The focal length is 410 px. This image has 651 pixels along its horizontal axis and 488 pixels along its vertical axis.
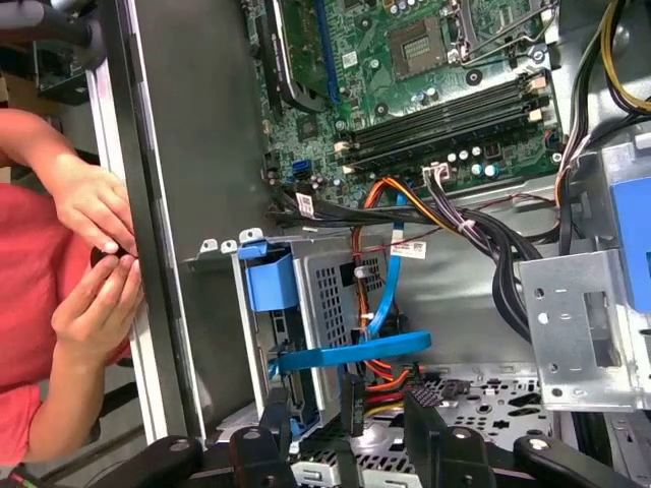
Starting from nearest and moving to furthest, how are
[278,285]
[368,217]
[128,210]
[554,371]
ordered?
[554,371]
[278,285]
[368,217]
[128,210]

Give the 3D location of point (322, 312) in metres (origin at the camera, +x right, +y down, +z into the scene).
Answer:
(0.000, 0.039, 0.248)

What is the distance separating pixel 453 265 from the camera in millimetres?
334

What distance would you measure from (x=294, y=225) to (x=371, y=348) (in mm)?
211

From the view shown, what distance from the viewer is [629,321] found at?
146mm

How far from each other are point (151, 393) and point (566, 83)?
22.35 inches

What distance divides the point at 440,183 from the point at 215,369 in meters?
0.213

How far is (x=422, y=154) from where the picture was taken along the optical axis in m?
0.311

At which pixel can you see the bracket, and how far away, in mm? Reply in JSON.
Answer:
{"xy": [326, 300], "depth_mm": 254}

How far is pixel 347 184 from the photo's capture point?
0.355 m

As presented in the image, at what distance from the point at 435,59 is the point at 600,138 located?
0.428 feet

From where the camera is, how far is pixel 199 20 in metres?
0.328

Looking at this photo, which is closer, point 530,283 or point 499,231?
point 530,283

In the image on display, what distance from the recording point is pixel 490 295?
12.65 inches

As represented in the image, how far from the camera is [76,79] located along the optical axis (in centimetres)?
178.7

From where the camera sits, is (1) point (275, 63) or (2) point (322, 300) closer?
(2) point (322, 300)

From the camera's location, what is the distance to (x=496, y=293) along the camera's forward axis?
213 millimetres

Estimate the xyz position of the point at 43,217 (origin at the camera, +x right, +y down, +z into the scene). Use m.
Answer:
(-0.480, -0.054, 0.686)
